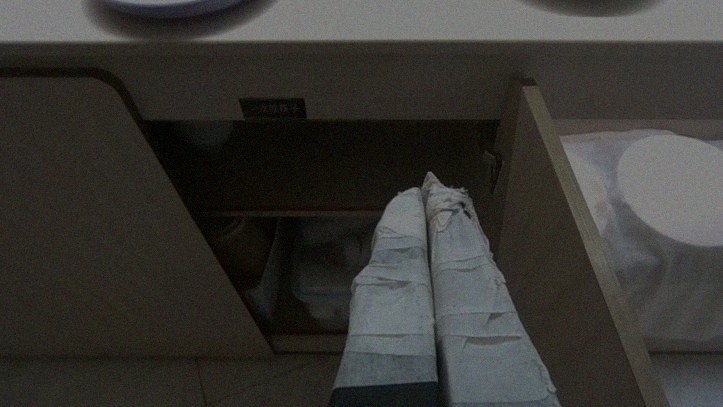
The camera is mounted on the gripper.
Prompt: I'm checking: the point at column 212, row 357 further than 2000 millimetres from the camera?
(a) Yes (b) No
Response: (b) No

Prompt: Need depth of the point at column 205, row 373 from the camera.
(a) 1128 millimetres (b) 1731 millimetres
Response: (a) 1128 millimetres

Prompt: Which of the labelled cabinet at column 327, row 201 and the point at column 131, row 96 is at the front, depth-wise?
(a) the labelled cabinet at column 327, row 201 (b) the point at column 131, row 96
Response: (b) the point at column 131, row 96

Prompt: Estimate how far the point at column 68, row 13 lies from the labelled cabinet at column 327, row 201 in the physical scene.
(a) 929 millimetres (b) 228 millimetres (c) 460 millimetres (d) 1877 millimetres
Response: (c) 460 millimetres

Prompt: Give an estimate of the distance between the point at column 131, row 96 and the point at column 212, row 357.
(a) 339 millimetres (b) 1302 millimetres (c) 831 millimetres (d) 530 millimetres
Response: (c) 831 millimetres

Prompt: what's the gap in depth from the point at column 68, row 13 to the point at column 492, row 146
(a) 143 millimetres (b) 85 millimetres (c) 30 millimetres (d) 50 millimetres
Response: (b) 85 millimetres

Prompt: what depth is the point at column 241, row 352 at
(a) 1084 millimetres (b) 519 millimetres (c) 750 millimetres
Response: (a) 1084 millimetres

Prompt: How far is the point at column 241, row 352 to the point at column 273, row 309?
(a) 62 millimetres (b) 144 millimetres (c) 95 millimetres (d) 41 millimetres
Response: (b) 144 millimetres

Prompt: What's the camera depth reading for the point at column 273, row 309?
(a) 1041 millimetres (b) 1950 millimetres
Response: (a) 1041 millimetres

